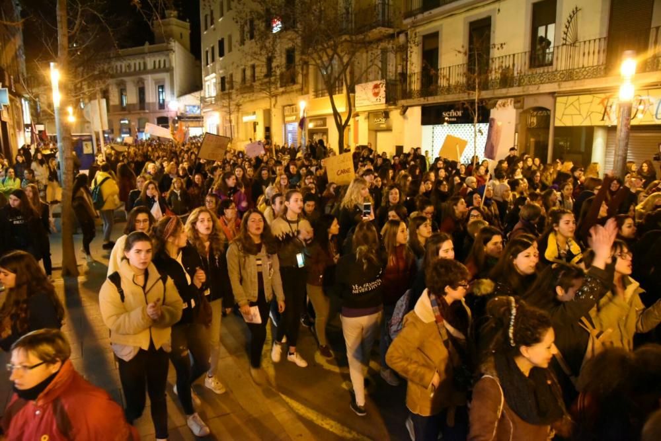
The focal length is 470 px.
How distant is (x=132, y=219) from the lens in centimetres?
526

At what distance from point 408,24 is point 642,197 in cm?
1720

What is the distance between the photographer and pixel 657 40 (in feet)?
44.6

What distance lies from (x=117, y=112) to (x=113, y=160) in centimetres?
5934

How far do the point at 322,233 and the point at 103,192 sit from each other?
6101 millimetres

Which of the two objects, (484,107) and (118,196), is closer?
(118,196)

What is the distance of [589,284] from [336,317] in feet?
13.7

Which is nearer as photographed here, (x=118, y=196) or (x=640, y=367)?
(x=640, y=367)

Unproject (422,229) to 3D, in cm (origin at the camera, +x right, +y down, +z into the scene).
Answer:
(102, 10, 526)

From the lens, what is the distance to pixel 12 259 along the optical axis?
347cm

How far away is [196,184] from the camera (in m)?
10.7

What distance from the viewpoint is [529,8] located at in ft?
55.8

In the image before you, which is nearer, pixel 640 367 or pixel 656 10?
pixel 640 367

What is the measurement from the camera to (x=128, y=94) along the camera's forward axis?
69438mm

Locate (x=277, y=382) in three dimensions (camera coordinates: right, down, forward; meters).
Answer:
(-0.55, 1.69, 4.93)

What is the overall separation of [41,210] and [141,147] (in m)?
22.6

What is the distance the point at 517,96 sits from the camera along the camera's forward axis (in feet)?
57.4

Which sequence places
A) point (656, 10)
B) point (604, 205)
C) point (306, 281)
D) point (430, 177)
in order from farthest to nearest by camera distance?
point (656, 10), point (430, 177), point (604, 205), point (306, 281)

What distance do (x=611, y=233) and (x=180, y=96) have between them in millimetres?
64988

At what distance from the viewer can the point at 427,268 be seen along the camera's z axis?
3.57 meters

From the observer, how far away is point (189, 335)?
410 cm

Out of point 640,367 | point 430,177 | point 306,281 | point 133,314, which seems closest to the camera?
point 640,367

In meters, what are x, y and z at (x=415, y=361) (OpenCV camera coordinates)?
(0.54, 0.91, 3.02)
